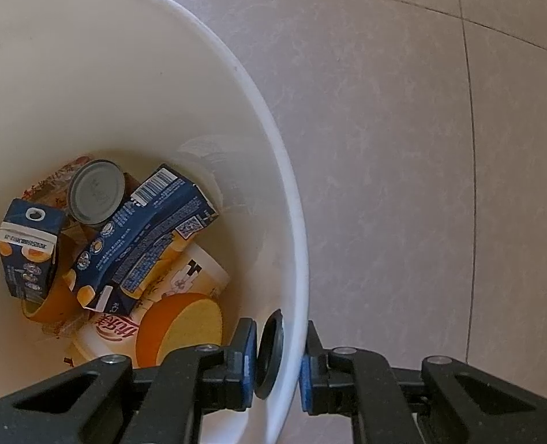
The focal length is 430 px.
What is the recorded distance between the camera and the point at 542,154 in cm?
41.6

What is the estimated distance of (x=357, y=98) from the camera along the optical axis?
0.414 meters

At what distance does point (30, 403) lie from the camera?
6.8 cm

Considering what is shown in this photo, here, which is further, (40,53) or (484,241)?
(484,241)

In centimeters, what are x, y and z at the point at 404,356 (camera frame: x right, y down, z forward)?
(12.0, 12.4, 37.2)

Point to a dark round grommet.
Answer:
(270, 361)

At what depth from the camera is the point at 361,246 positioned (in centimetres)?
38.8

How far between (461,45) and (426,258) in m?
0.254

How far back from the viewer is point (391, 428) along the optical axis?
6.1 centimetres

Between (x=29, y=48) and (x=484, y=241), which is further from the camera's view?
(x=484, y=241)

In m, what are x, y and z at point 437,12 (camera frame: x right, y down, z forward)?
(0.191, -0.253, 0.444)

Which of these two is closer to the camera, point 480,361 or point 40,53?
point 40,53

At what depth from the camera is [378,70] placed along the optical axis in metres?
0.422

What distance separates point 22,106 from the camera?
17.8 cm

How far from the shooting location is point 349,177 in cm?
39.9

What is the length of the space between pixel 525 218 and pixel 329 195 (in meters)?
0.217

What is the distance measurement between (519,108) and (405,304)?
0.873 ft

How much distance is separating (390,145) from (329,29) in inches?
5.76

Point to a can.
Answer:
(96,198)

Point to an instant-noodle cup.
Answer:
(152,315)
